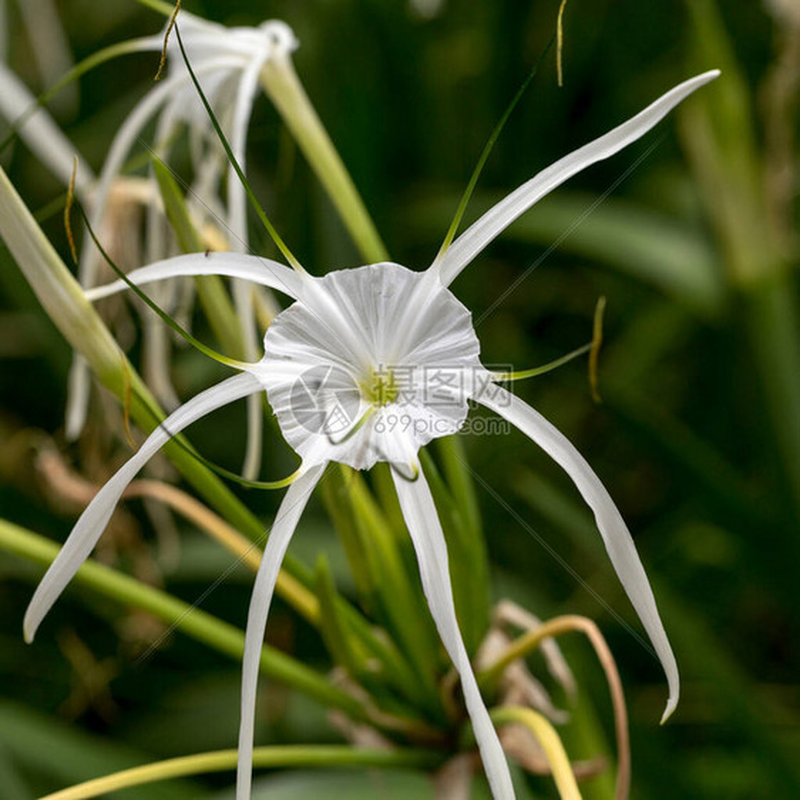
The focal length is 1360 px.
From the long narrow white petal at [602, 517] to the thin green stem at [235, 162] it is 0.139 metres.
The flower center cup is at a depth of 0.398 metres.
The length of the thin green stem at [235, 162] is about 0.079 metres.
